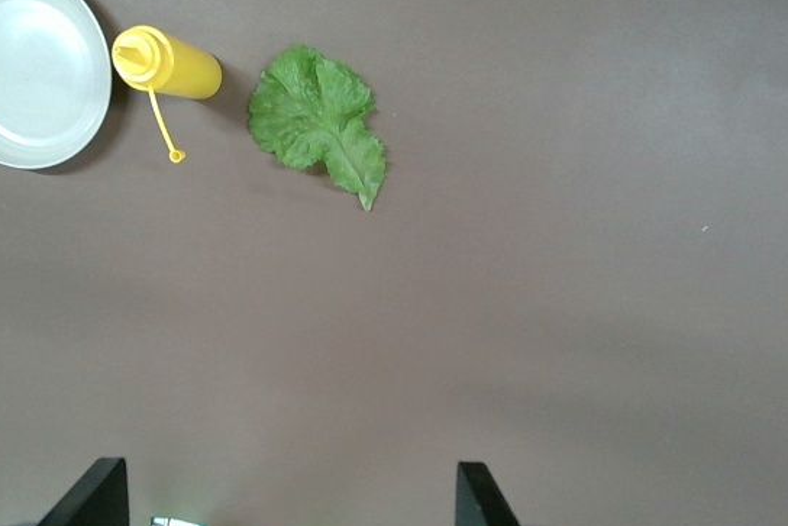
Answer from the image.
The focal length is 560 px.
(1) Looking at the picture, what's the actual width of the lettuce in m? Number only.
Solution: 0.140
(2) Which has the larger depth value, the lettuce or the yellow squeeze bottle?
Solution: lettuce
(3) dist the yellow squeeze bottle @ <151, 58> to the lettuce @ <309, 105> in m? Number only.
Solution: 0.172
